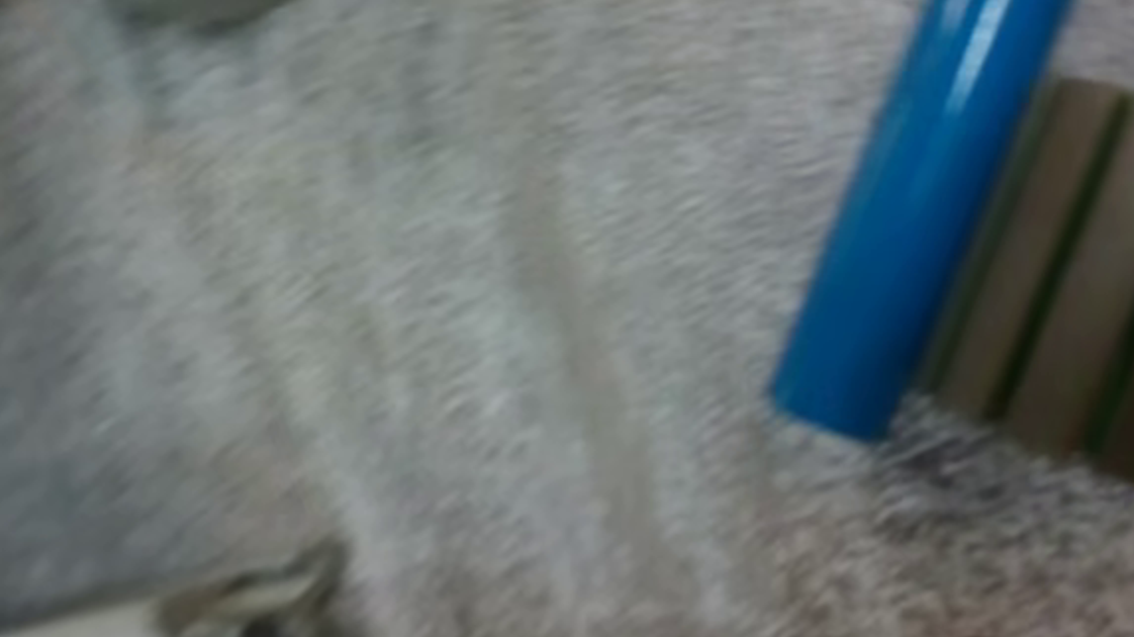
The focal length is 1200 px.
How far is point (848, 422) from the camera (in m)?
0.168
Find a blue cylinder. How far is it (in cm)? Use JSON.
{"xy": [978, 54], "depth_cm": 15.5}
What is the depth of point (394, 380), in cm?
20.6
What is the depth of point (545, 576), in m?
0.201
